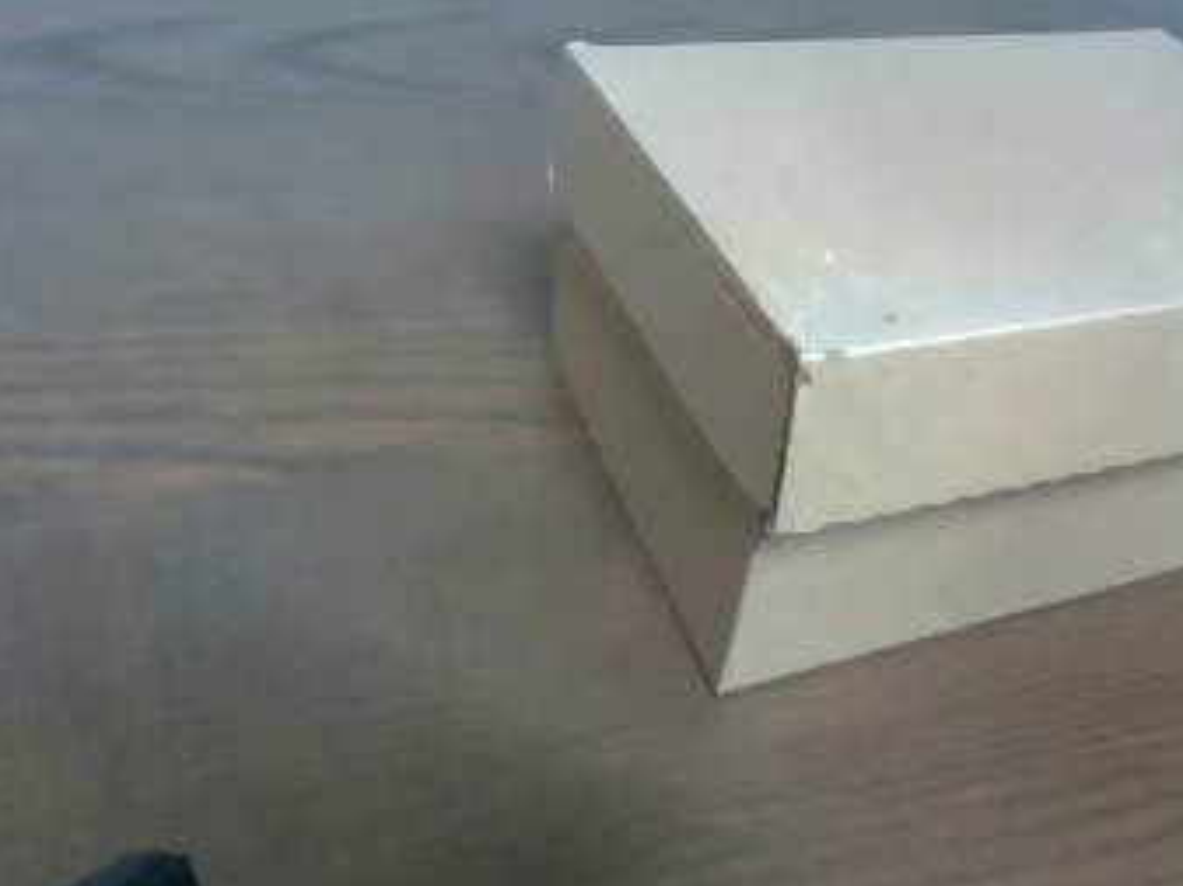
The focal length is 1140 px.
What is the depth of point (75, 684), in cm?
25.0
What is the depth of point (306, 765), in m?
0.246
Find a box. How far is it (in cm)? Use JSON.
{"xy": [1006, 306], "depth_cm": 21.9}
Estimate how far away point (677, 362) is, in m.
0.248
